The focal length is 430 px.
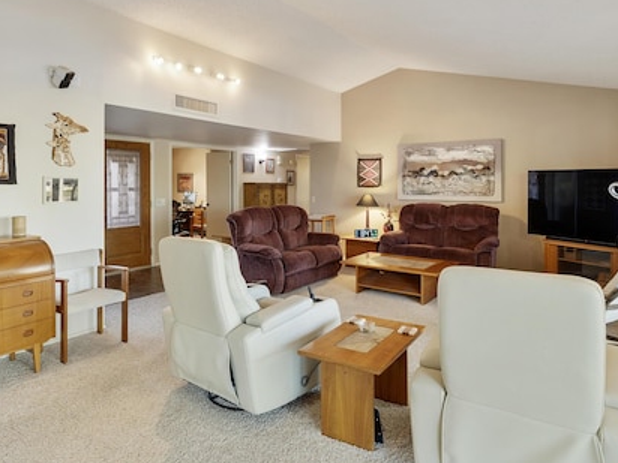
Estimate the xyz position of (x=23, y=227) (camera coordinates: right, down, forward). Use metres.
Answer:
(-2.18, -0.05, 3.42)

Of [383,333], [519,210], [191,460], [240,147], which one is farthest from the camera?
[240,147]

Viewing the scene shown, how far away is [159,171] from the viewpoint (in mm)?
6919

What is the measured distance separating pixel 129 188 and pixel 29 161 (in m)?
3.13

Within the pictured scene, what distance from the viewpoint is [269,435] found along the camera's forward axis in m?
2.36

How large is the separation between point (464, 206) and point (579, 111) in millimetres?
1886

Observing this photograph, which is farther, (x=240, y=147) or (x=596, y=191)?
(x=240, y=147)

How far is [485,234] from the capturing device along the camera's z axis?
5.68 meters

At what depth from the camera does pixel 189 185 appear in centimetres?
1054

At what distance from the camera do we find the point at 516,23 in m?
3.07

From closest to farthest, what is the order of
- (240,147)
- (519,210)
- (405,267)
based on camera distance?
(405,267) → (519,210) → (240,147)

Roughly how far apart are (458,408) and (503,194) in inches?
194

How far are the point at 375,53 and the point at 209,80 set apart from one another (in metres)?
2.27

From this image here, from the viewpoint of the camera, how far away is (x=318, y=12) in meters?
4.17

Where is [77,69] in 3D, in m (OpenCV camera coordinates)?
(-1.98, -1.40, 3.71)

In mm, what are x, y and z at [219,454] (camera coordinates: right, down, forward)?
(-431, 1090, 2210)

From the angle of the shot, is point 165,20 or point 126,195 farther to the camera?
point 126,195

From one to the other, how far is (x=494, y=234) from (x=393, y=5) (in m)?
3.47

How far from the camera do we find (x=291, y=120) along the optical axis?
245 inches

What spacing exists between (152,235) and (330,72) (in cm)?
378

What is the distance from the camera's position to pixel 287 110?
6115mm

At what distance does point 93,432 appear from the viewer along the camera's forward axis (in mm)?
2442

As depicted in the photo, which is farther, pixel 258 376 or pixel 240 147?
pixel 240 147
